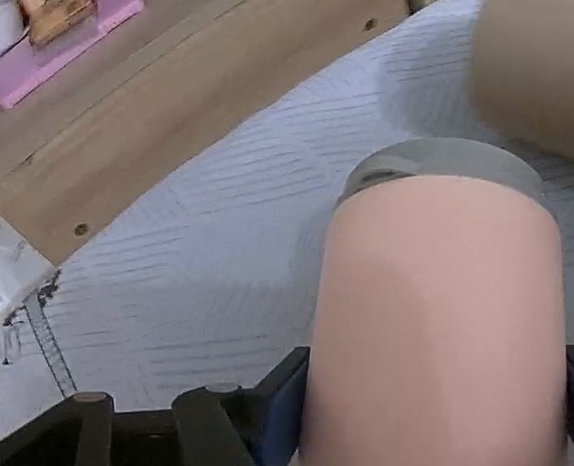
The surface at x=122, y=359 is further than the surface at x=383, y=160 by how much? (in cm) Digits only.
7.9
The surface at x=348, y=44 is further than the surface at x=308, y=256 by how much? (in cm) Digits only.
36.7
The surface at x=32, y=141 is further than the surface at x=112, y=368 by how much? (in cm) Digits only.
29.1
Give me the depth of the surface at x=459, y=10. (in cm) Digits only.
27.4
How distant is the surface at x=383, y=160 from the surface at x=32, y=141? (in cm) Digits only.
45.5
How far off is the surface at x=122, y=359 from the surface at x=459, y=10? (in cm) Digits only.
22.0
